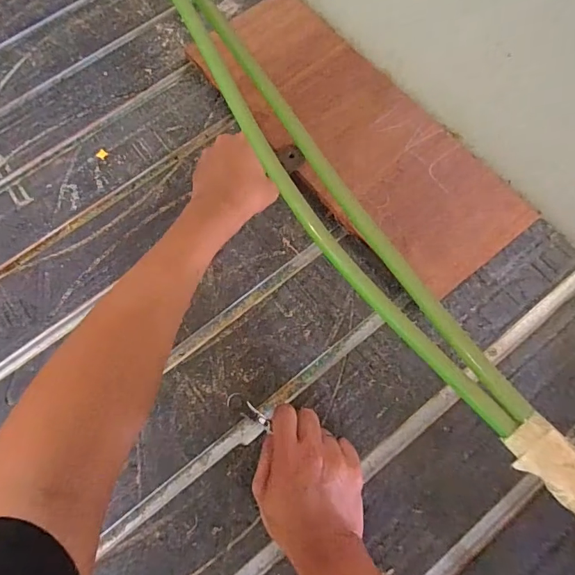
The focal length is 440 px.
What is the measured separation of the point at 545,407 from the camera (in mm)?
490

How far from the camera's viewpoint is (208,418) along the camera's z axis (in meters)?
0.452

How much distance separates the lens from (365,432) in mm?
459

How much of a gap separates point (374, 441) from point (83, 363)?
12.00 inches

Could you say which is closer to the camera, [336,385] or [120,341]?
[120,341]

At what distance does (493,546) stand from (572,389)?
6.74 inches

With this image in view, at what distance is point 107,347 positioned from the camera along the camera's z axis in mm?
270

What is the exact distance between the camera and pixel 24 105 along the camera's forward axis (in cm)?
52.8

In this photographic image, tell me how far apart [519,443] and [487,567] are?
32.8 cm

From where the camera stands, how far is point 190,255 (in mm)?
341

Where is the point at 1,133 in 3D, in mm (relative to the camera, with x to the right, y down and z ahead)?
(-373, -201, 509)

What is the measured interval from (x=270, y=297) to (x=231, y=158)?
16.0cm

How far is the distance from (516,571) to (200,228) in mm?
407

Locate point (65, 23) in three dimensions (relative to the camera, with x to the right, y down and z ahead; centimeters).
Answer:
(-32.0, -38.0, 55.8)

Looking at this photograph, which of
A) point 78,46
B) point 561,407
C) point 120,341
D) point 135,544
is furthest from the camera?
point 78,46

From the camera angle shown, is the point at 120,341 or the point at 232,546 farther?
the point at 232,546

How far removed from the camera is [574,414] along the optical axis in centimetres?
49.0

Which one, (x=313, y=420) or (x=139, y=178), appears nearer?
(x=313, y=420)

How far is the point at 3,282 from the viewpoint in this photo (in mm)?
468

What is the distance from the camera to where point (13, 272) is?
0.472 metres

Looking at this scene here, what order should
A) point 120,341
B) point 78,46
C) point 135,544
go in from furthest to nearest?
point 78,46, point 135,544, point 120,341

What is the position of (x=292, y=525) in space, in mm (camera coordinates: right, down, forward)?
(0, 198, 397)

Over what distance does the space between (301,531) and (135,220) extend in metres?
0.357
